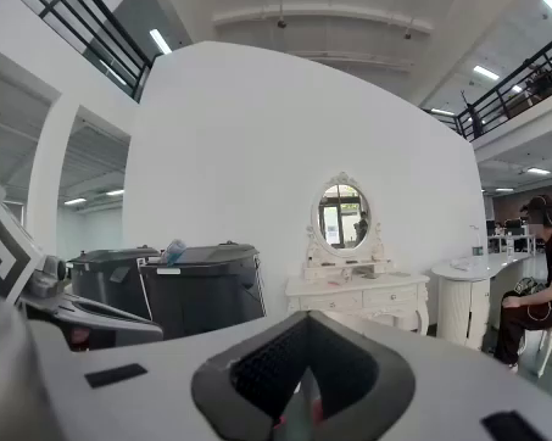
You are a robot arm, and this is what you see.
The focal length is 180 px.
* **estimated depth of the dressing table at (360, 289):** 1.02 m
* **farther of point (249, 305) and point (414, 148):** point (414, 148)
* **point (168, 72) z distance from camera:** 1.91 m
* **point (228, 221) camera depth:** 1.58 m
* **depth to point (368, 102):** 1.54 m
